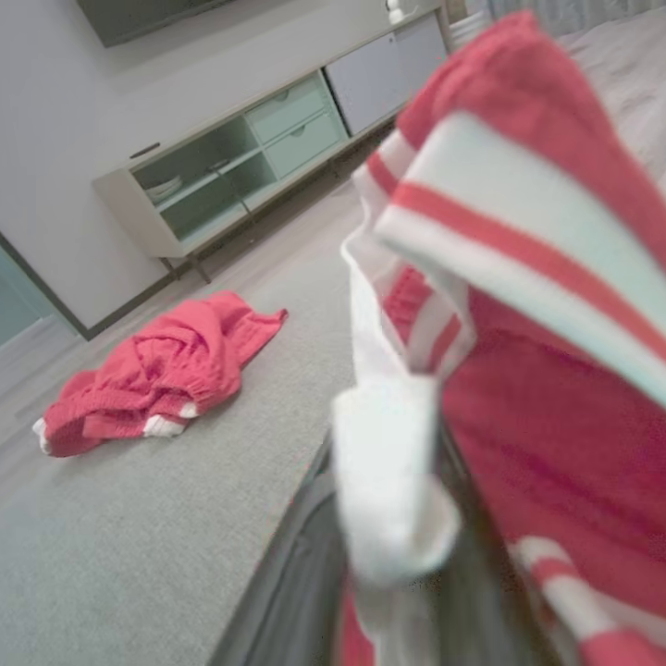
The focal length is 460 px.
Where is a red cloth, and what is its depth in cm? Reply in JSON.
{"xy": [170, 373], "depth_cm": 32.6}
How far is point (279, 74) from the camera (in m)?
2.203
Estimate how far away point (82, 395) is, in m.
0.353
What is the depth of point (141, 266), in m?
1.988
